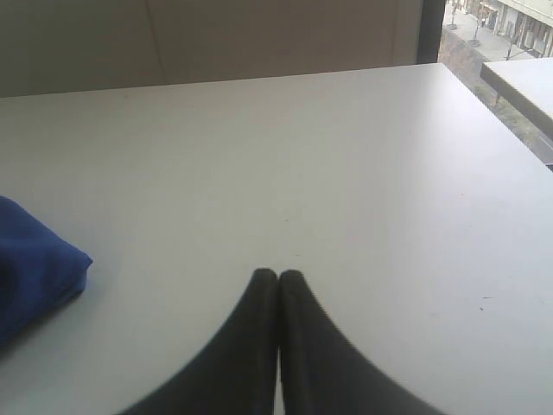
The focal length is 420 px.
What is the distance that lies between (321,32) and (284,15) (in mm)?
92

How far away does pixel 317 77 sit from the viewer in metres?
0.698

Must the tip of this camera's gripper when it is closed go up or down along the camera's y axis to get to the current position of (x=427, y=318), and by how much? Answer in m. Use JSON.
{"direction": "down", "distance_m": 0.057}

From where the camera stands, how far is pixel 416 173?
0.451m

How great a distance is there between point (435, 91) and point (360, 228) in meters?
0.329

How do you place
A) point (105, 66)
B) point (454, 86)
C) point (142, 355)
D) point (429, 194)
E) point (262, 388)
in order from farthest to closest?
point (105, 66)
point (454, 86)
point (429, 194)
point (142, 355)
point (262, 388)

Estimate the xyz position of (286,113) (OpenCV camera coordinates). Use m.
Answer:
(0.015, -0.106, 0.595)

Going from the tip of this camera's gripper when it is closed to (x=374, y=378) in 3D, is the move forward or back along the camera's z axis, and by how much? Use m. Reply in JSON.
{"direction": "back", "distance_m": 0.050}

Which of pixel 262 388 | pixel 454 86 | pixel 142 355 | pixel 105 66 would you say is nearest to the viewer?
pixel 262 388

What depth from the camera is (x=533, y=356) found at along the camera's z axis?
27.1 centimetres

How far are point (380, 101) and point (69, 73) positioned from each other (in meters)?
0.586

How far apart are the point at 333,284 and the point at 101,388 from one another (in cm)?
17.6

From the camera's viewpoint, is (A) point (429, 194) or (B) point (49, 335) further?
(A) point (429, 194)

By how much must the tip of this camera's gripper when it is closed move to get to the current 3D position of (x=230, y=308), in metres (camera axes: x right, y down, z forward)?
(-0.036, 0.056, 0.201)

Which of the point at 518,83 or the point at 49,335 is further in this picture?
the point at 518,83

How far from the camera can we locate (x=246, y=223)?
1.324ft

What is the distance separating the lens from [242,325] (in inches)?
3.37

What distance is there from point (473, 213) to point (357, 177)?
117 mm

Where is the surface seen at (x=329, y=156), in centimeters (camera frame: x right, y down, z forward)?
(6.3, -3.9, 49.3)

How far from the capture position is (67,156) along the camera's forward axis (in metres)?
0.538

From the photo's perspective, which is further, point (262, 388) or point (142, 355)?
point (142, 355)

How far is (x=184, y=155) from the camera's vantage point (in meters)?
0.520

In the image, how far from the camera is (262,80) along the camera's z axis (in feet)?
2.305

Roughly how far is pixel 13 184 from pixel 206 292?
11.89 inches

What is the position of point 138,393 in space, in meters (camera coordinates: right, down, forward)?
(-0.086, 0.128, 0.270)

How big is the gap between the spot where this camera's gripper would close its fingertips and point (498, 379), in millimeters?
211

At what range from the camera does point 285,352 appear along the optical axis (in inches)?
3.52
